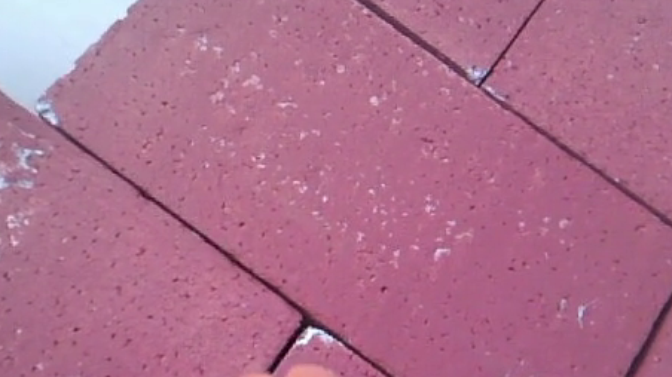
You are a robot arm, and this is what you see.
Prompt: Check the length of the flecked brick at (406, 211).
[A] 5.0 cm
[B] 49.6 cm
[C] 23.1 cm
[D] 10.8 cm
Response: C

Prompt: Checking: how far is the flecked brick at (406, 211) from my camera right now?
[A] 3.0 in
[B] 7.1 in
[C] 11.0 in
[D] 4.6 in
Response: C

